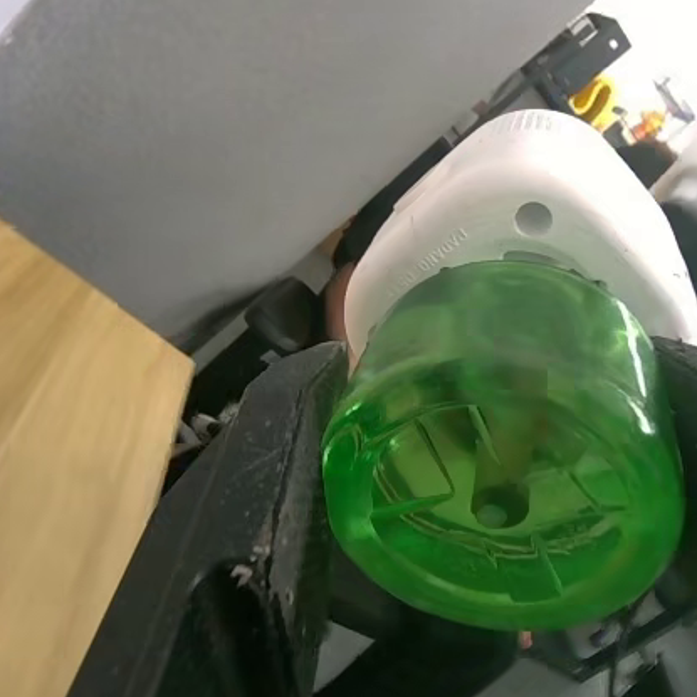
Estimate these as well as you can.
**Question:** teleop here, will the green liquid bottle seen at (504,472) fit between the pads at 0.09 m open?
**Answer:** Yes.

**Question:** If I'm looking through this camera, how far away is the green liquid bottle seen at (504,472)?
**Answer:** Approximately 7.7 cm.

